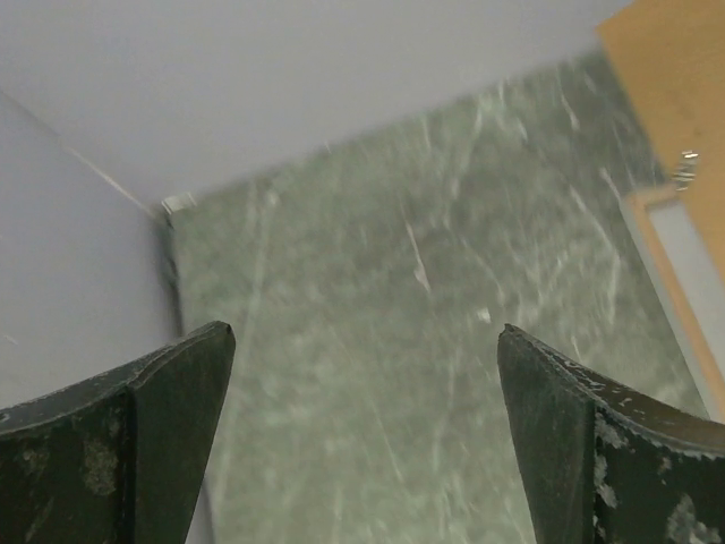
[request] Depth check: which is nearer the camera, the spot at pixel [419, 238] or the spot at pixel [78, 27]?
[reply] The spot at pixel [78, 27]
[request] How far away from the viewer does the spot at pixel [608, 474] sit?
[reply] 7.5 centimeters
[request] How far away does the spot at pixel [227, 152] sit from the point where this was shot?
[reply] 59.2 centimeters
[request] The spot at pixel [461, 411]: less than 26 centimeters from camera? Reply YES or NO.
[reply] NO
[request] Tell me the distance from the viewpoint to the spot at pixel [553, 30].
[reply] 54.7 centimeters
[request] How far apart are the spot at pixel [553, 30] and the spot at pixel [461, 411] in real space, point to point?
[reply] 43.6 centimeters
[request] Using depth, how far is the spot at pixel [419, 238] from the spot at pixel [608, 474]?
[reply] 47.7 centimeters
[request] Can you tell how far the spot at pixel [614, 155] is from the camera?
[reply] 52.8 centimeters
